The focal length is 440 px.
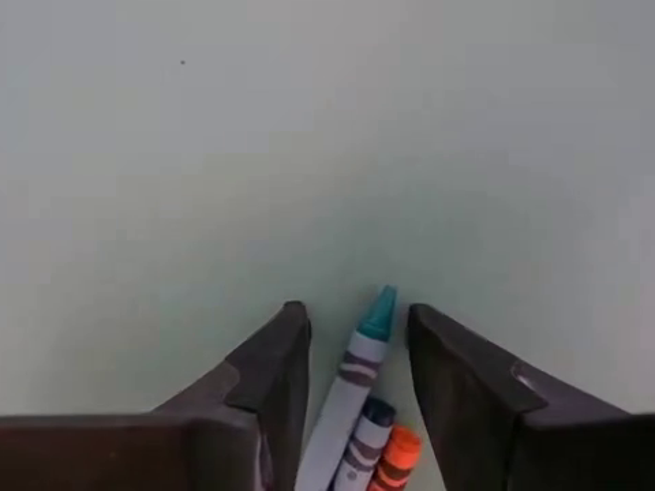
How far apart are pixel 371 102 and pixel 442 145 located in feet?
0.066

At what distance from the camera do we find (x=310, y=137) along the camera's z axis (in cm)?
10.7

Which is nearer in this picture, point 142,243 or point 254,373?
point 254,373

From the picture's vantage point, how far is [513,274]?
112 millimetres

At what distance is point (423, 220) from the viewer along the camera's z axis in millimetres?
110

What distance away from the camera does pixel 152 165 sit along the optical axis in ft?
0.350

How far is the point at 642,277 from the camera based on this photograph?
0.113 meters

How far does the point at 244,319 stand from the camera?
0.111 meters

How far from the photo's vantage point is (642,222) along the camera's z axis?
0.367 ft

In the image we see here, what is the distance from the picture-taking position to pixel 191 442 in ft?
0.117

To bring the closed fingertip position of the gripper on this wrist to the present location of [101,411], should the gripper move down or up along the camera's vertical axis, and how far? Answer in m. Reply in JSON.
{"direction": "down", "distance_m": 0.023}

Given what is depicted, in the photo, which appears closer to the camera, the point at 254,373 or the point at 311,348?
the point at 254,373

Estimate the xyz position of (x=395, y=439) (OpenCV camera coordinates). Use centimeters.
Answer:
(1.7, 4.9, 11.2)

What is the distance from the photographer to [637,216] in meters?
0.112

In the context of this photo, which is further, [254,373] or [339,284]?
[339,284]

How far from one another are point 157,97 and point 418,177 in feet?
0.216

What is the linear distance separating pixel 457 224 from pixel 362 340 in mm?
37

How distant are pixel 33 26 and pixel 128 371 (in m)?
0.087

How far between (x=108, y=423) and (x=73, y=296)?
87 mm

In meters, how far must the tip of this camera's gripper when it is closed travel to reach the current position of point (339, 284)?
0.011

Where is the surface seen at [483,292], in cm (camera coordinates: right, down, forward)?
(3.9, 1.2, 11.2)

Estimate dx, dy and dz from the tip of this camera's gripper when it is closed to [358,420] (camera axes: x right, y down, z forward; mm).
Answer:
(0, 24, 1)

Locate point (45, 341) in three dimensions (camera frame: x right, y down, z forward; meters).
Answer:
(-0.072, 0.025, 0.110)

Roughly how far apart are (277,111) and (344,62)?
2.0cm

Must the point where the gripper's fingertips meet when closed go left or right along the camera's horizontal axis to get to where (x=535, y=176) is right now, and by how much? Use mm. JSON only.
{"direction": "right", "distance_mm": 44}
